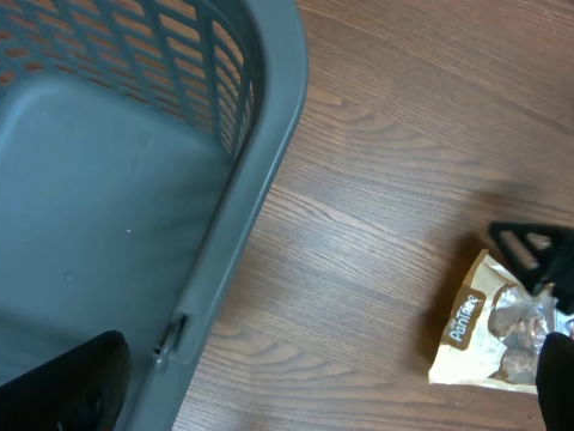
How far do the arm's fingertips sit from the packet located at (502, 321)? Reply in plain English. 396 mm in a straight line.
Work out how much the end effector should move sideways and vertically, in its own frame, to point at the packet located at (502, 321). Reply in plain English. Shift 194 mm to the right and 222 mm down.
